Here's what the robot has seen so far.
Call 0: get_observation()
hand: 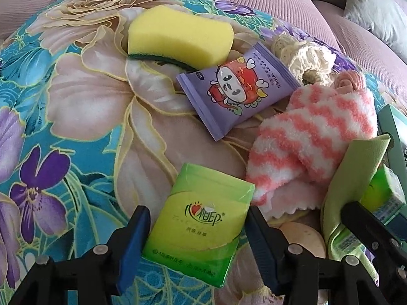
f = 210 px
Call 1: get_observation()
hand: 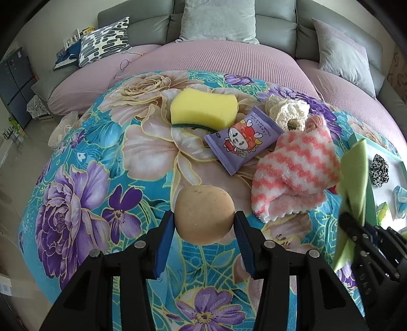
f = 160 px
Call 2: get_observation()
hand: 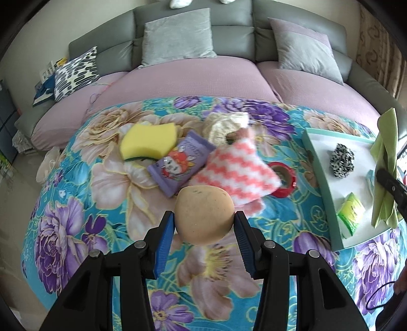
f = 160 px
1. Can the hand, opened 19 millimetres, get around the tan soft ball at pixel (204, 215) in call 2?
no
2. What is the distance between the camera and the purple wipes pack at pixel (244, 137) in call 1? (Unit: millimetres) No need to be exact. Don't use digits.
one hundred ninety millimetres
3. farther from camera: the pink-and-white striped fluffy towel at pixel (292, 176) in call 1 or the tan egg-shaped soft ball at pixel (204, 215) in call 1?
the pink-and-white striped fluffy towel
